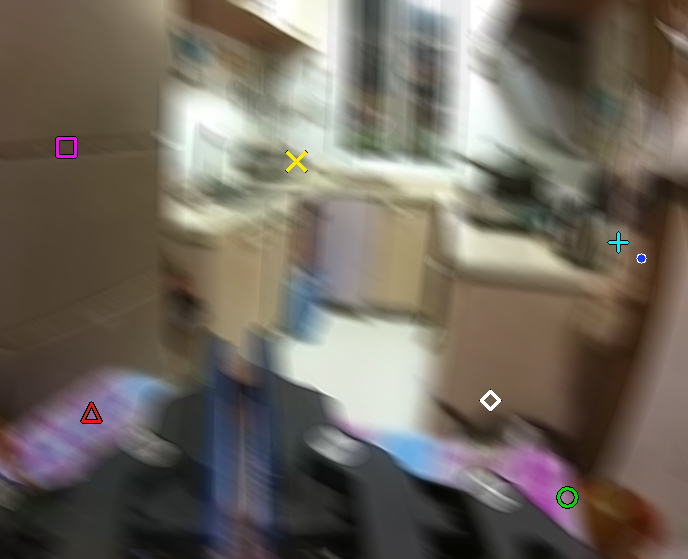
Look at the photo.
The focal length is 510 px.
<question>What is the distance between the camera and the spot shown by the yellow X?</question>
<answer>310 centimeters.</answer>
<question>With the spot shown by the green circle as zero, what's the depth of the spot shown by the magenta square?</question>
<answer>21 centimeters.</answer>
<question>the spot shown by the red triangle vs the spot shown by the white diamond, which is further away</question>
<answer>The spot shown by the white diamond.</answer>
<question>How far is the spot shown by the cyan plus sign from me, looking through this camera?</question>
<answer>125 centimeters.</answer>
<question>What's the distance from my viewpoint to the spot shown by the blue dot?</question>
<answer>120 centimeters.</answer>
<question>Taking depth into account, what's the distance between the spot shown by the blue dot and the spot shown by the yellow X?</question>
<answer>230 centimeters.</answer>
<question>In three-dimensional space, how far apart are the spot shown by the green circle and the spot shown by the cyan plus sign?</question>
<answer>86 centimeters.</answer>
